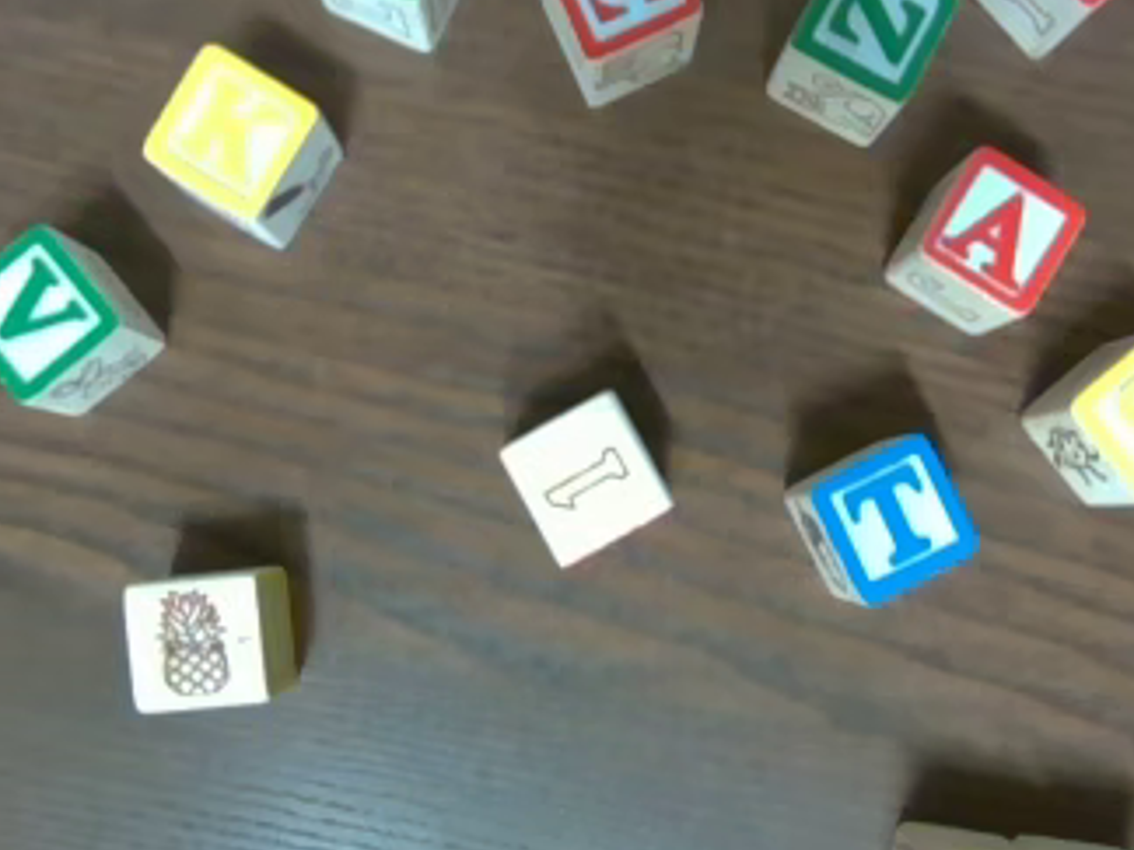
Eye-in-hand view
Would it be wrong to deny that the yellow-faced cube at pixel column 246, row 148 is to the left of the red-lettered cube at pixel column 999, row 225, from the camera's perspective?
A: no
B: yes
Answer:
B
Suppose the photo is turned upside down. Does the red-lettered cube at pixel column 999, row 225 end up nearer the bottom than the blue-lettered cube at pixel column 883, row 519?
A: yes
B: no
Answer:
A
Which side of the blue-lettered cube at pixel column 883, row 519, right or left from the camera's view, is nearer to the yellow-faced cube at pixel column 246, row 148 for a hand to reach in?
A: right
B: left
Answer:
B
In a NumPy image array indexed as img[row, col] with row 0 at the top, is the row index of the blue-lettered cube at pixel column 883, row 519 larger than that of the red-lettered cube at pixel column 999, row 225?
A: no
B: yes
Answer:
B
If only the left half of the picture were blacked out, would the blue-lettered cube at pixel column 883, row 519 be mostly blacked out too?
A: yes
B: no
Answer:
B
